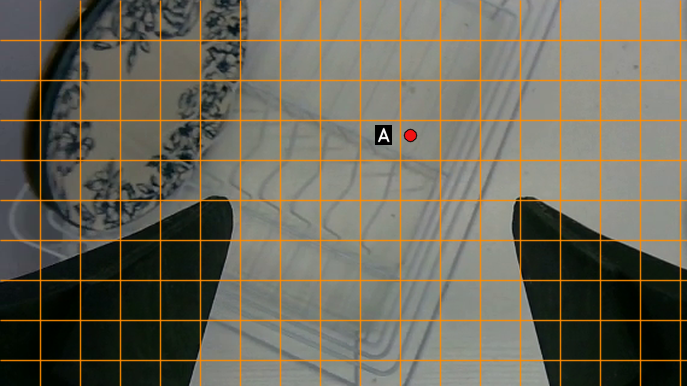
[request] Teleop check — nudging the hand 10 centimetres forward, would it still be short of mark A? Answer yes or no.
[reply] Yes
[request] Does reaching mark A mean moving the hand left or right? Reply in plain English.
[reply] Right, I think.
